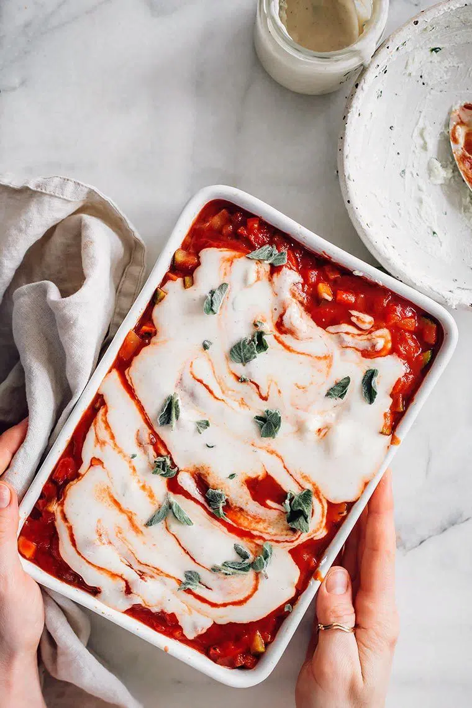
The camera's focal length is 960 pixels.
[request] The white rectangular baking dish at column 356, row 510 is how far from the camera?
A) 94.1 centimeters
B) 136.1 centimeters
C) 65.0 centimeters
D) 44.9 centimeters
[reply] C)
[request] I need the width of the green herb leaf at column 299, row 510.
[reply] 1.9 centimeters
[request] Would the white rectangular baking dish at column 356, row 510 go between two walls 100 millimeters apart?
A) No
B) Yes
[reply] A)
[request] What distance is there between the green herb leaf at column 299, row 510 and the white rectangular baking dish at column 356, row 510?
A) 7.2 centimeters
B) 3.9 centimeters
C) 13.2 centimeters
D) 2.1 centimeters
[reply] B)
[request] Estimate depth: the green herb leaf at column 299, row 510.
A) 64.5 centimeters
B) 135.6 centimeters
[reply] A)
